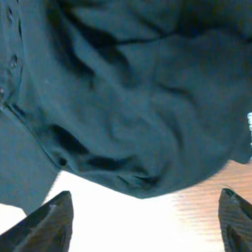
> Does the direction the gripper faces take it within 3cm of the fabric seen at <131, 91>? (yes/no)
yes
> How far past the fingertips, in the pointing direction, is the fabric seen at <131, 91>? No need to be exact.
13cm more.
